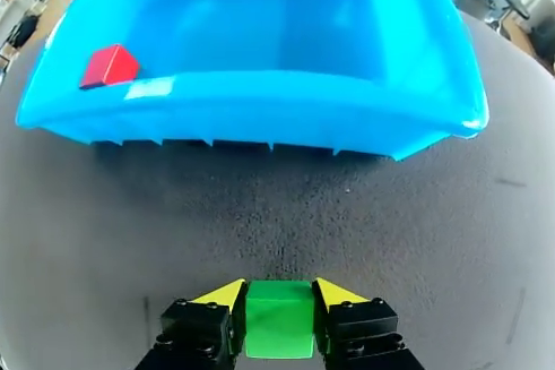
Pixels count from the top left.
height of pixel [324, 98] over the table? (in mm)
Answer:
Its height is 70 mm.
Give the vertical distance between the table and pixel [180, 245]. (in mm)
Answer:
It's 0 mm up.
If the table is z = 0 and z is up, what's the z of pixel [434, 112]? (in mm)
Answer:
Its height is 69 mm.
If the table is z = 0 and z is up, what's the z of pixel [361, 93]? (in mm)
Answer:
Its height is 71 mm.
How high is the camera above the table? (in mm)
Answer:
It's 128 mm up.
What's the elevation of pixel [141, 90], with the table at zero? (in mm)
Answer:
It's 71 mm up.
